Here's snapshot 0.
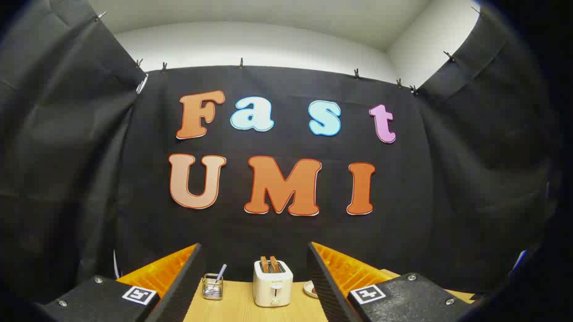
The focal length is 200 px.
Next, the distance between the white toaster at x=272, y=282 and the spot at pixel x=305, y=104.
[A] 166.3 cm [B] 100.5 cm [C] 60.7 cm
[B] 100.5 cm

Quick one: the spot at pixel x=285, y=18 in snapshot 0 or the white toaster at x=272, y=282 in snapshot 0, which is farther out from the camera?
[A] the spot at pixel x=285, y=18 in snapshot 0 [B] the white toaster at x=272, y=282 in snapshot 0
[A] the spot at pixel x=285, y=18 in snapshot 0

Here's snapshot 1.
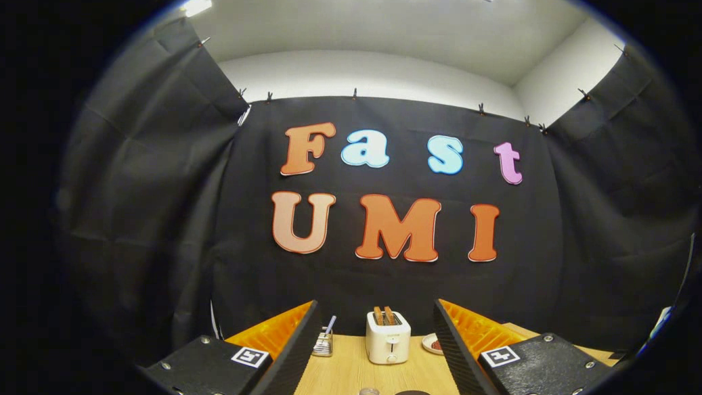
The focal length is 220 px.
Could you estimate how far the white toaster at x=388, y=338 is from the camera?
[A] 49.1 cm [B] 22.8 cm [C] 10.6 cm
[A] 49.1 cm

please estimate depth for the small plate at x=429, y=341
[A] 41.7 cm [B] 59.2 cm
[B] 59.2 cm

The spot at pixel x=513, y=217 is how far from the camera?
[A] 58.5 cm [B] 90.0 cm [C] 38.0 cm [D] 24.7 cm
[B] 90.0 cm

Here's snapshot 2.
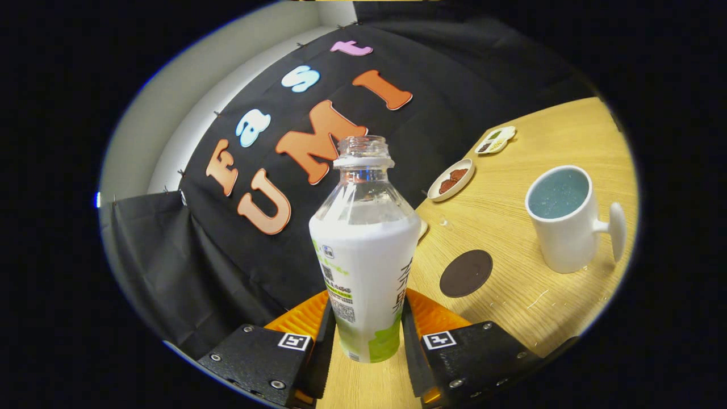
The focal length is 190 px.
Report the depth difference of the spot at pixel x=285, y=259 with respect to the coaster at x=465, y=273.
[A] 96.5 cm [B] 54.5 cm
[B] 54.5 cm

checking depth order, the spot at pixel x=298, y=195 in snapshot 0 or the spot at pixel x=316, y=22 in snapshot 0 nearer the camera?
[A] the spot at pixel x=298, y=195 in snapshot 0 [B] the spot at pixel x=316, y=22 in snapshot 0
[A] the spot at pixel x=298, y=195 in snapshot 0

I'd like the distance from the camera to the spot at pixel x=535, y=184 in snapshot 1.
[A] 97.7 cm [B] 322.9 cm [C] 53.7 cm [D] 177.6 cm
[A] 97.7 cm

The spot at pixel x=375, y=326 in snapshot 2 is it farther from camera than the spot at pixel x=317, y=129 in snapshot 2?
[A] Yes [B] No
[B] No

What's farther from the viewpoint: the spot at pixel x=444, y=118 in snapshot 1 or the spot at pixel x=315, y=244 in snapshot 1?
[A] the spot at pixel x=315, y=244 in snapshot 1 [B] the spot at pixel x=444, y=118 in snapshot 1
[B] the spot at pixel x=444, y=118 in snapshot 1

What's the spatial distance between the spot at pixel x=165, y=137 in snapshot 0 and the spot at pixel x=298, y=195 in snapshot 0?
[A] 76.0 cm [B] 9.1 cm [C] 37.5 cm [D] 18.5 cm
[A] 76.0 cm

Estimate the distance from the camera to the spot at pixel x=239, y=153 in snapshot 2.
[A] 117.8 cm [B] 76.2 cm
[B] 76.2 cm

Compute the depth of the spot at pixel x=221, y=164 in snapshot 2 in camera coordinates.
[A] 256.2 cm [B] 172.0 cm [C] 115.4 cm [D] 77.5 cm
[D] 77.5 cm

